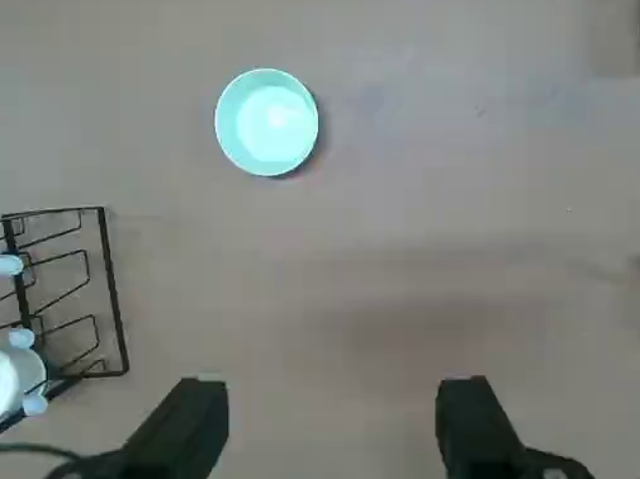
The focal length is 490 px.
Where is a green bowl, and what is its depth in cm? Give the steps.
Location: (266, 114)
Endpoints: (266, 69), (266, 175)
Size in pixels = 175 - 69 = 106 px
Real size ≈ 12.1 cm
Depth = focal length * real size / size in pixels = 490 * 12.1 / 106 = 55.9 cm
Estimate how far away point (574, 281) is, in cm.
61.1
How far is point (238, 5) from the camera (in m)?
0.580
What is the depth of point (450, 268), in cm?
61.6
